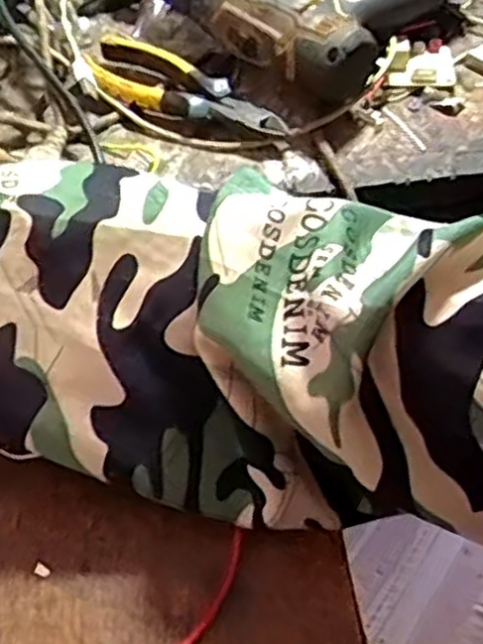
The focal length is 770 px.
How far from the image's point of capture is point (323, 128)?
0.507 meters

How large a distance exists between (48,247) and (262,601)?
0.610 ft

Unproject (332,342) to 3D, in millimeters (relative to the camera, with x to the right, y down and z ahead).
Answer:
(36, 8, 304)

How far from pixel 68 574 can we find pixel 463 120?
38.1cm

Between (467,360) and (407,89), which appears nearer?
(467,360)

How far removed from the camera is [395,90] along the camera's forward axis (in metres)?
0.537

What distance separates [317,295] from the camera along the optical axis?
0.313m

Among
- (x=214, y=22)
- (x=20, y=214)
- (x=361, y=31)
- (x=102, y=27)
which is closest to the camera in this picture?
(x=20, y=214)

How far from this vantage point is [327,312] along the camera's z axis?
0.306 meters

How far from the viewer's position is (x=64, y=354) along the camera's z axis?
1.123 ft

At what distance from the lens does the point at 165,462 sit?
0.353m

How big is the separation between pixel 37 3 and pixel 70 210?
0.882 ft

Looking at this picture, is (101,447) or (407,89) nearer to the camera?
(101,447)

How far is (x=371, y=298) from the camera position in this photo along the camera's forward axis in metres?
0.300

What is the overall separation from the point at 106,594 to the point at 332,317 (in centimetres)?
16.7

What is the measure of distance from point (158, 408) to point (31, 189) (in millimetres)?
118

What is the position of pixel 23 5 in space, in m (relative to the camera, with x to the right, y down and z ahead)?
(-0.157, -0.228, 0.545)

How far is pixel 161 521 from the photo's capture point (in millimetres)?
373

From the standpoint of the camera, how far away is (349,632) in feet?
1.137

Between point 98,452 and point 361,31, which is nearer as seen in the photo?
point 98,452

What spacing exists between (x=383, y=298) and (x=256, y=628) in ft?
0.524

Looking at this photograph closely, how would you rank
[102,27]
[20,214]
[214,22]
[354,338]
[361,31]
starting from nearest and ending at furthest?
[354,338] < [20,214] < [361,31] < [214,22] < [102,27]

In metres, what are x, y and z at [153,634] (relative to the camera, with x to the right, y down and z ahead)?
(-0.039, 0.137, 0.343)
